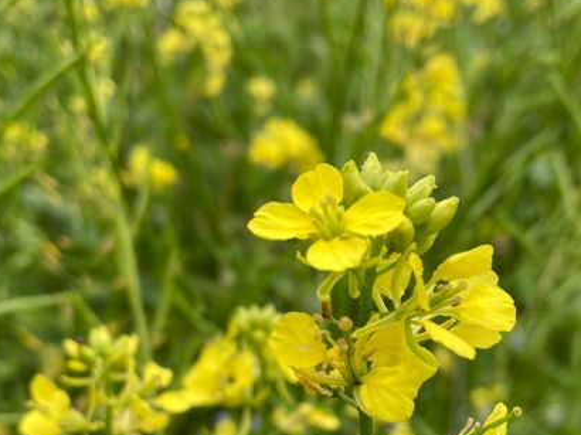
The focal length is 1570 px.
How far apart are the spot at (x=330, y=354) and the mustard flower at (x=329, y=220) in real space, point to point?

Going straight from the spot at (x=330, y=354) to the mustard flower at (x=329, y=220) covers 16 millimeters.

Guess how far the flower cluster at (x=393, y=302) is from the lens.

Looking through the camera, the flower cluster at (x=393, y=302) is about 195 millimeters away.

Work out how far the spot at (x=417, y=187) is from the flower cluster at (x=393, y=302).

Measured in 3D, the distance from the spot at (x=417, y=187) to the flower cluster at (x=393, y=302) is 14 millimeters.

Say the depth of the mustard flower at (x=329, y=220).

The camera depth at the mustard flower at (x=329, y=220) is 190 millimeters.

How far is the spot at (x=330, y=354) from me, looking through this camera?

The spot at (x=330, y=354) lies at roughly 192 millimeters from the camera.

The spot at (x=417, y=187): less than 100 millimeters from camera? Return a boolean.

false

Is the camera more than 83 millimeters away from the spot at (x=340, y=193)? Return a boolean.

true

